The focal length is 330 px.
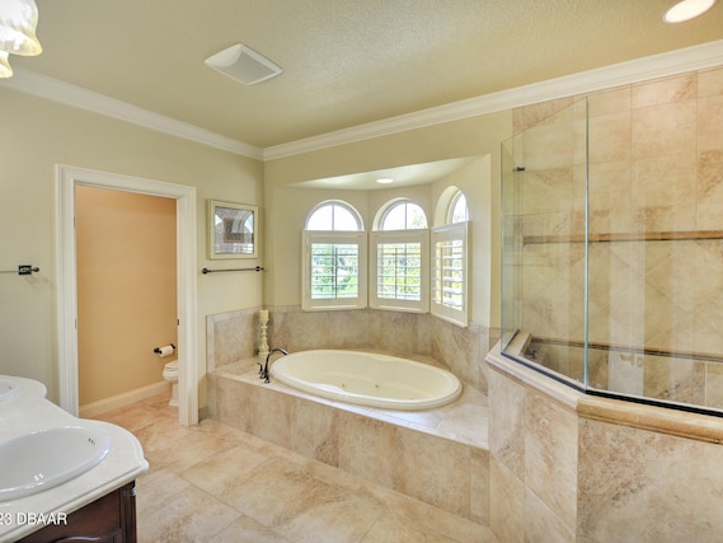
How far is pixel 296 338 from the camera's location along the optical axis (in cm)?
352

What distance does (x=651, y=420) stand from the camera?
1.10m

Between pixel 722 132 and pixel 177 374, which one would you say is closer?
pixel 722 132

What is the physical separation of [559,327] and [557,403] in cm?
87

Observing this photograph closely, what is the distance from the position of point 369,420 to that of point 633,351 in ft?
5.35

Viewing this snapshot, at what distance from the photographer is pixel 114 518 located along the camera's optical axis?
1037 mm

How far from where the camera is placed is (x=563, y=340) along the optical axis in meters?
1.95

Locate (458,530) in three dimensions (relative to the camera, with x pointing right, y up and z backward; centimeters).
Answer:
(52, -140, -177)

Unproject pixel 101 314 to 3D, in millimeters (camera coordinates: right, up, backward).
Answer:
(-2478, -411, -3241)

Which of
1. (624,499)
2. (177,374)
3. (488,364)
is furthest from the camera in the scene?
(177,374)

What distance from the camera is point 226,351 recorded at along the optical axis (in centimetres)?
317

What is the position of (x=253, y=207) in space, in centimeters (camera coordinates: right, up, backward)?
(-108, 64, -337)

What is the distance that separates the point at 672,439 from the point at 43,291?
127 inches

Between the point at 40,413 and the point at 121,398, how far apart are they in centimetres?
231

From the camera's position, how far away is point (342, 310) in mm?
3599

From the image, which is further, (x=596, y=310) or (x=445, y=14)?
(x=596, y=310)

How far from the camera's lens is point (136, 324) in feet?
11.5

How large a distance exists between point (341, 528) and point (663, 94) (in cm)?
300

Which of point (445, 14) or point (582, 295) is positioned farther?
point (582, 295)

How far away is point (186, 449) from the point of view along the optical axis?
259cm

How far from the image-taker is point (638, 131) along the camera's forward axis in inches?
72.9

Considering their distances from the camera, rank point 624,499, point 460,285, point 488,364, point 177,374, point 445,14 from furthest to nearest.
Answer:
1. point 177,374
2. point 460,285
3. point 488,364
4. point 445,14
5. point 624,499

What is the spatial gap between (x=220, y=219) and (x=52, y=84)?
1341 millimetres
